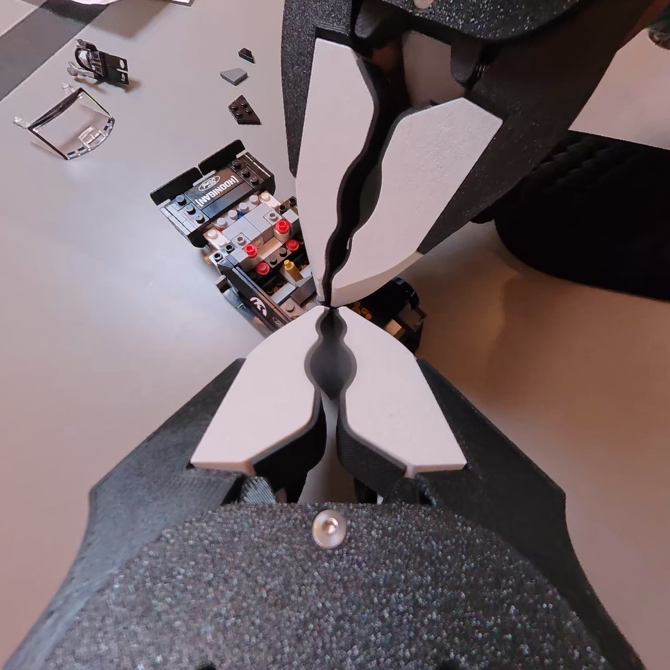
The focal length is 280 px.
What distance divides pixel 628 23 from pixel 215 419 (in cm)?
12.5

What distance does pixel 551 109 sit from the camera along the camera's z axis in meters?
0.068

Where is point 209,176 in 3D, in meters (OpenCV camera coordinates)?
(-0.075, -0.094, 0.168)

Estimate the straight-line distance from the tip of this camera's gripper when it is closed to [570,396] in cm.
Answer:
15.7

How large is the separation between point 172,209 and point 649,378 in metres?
0.311

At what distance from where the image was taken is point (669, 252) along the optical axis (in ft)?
0.618

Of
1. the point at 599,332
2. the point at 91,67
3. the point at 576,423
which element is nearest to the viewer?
the point at 576,423

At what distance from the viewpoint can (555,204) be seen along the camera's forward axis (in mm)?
196

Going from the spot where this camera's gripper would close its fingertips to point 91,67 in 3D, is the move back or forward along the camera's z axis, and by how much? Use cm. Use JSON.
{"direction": "forward", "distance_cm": 7.5}

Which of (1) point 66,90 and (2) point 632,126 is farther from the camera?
(2) point 632,126

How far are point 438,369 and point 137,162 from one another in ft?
0.831

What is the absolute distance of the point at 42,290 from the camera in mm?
168

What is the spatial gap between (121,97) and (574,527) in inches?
16.51

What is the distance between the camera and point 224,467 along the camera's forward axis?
62 millimetres

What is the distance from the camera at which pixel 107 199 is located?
19.1 cm

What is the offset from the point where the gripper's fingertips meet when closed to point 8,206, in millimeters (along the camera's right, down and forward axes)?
(-212, -75, 40)

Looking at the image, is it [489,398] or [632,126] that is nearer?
[489,398]

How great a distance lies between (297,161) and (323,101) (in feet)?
0.070

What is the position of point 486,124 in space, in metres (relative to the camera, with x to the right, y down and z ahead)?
(0.040, -0.056, 0.075)

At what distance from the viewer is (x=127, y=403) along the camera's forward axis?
6.02 inches

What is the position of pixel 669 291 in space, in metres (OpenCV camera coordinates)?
(0.230, -0.030, 0.193)

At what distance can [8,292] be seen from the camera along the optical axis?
0.166 metres

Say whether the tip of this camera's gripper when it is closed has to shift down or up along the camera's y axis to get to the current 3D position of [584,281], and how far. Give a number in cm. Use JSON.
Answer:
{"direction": "up", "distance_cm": 2.8}

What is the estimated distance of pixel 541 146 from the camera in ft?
0.235

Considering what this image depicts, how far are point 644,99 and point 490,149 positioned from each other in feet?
1.183

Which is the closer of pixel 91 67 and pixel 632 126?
pixel 91 67

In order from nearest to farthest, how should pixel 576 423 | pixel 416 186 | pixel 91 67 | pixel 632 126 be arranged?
pixel 416 186
pixel 576 423
pixel 91 67
pixel 632 126
